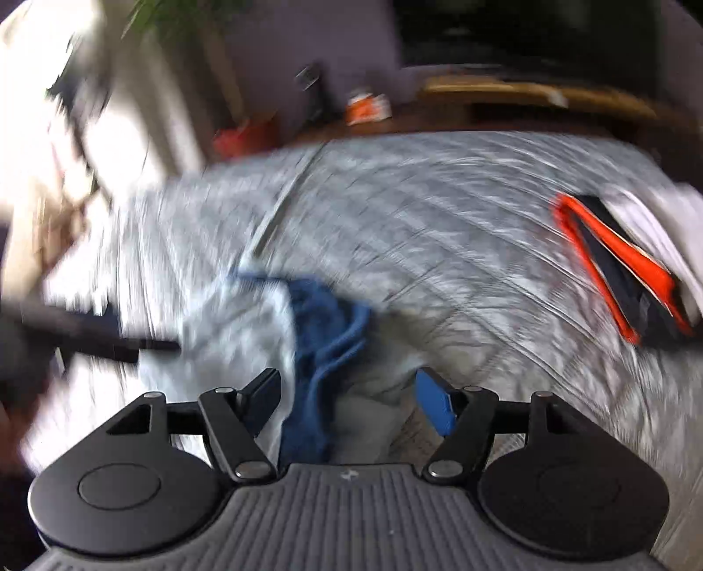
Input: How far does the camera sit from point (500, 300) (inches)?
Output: Approximately 10.6 in.
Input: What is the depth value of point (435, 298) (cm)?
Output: I'd say 28.9 cm.
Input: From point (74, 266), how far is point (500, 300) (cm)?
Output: 84.8 cm or so.
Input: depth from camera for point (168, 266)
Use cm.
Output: Maybe 43.4 cm.
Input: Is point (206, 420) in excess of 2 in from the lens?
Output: yes
